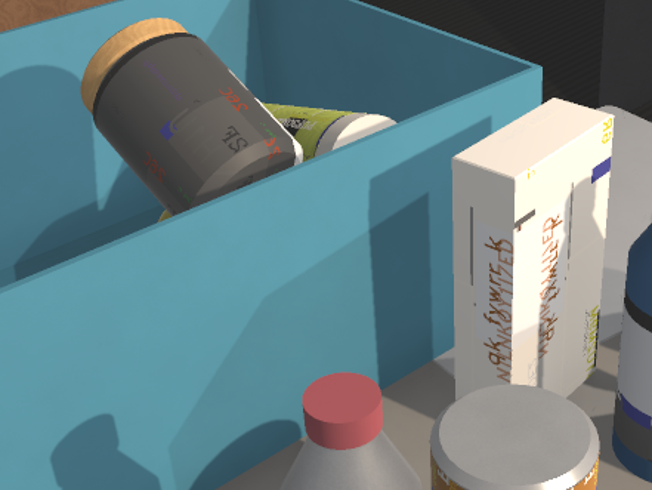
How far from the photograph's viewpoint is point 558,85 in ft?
8.977

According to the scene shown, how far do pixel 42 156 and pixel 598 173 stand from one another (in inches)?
16.29

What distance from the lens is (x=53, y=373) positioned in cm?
51.3

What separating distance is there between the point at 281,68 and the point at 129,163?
25.5 centimetres

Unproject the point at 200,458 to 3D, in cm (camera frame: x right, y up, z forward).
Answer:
(-6.7, -11.4, 59.3)

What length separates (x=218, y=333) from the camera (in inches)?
22.36

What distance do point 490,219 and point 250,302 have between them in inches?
5.18

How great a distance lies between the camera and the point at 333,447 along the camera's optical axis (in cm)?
40.8

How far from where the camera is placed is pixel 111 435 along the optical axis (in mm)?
549

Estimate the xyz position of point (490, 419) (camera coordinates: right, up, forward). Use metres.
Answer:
(0.072, -0.077, 0.478)

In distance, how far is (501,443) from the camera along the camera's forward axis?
1.523 ft

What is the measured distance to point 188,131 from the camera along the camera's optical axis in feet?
2.025

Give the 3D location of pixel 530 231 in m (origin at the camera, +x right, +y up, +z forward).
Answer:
(0.104, 0.007, 0.551)

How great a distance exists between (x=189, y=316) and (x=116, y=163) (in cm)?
32.4

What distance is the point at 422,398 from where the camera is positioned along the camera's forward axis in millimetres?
664

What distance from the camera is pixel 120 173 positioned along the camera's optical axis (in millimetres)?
853
